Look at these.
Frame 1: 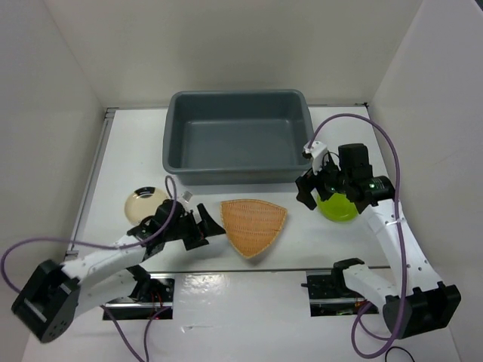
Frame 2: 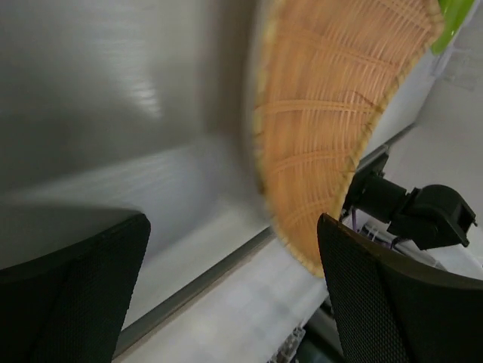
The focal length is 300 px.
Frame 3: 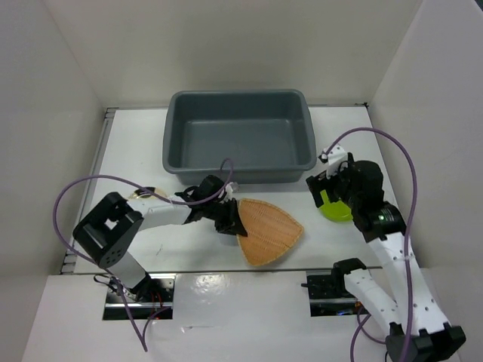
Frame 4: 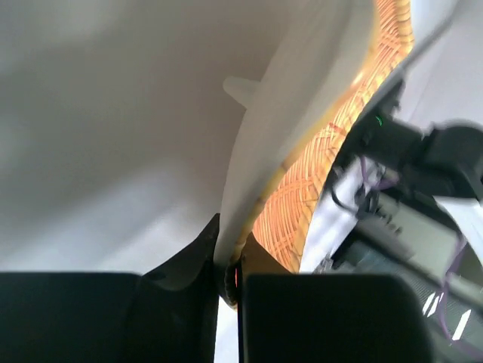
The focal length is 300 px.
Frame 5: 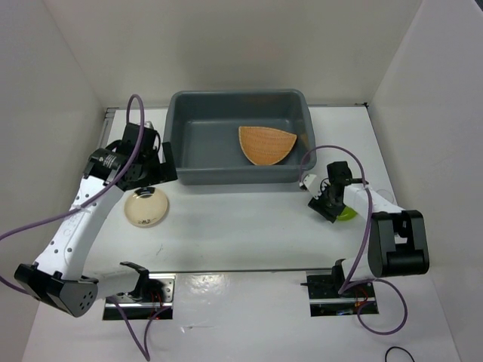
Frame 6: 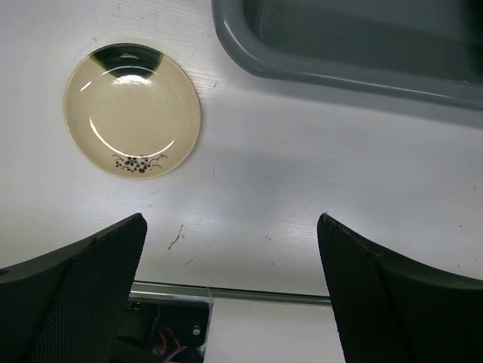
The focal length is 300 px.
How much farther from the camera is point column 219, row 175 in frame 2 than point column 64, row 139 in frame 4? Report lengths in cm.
7.1 cm.
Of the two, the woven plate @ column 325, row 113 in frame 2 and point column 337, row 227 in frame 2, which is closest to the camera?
Point column 337, row 227 in frame 2.
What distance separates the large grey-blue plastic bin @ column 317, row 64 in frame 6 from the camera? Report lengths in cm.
21.3 cm.
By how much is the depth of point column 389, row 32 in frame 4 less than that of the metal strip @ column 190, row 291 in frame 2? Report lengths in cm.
4.4 cm.
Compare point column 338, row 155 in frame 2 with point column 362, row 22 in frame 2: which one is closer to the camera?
Point column 362, row 22 in frame 2.
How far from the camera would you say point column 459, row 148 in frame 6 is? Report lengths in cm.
40.0 cm.
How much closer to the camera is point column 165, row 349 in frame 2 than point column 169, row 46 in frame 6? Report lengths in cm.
11.3 cm.
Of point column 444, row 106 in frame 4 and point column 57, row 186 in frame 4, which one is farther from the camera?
Point column 444, row 106 in frame 4.
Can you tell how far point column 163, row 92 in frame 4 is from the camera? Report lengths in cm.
12.4 cm.
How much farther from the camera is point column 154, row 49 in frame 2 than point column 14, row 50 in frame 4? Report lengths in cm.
2.6 cm.
